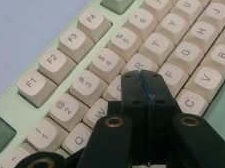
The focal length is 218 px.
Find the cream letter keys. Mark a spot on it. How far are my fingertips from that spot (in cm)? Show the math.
Where the fingertips would meet: at (137, 93), depth ≈ 10.8 cm
Cream letter keys: at (175, 58), depth ≈ 13.3 cm
Ahead = object depth − fingertip depth = 13.3 − 10.8 = 2.5 cm
Right of the fingertips ≈ 2.4 cm
Down from the fingertips ≈ -2.3 cm
Distance = √(ahead² + right² + down²) = √(2.5² + 2.4² + (-2.3)²) = 4.2 cm
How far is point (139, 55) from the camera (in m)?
0.135
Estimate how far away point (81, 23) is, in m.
0.141
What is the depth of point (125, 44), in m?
0.136
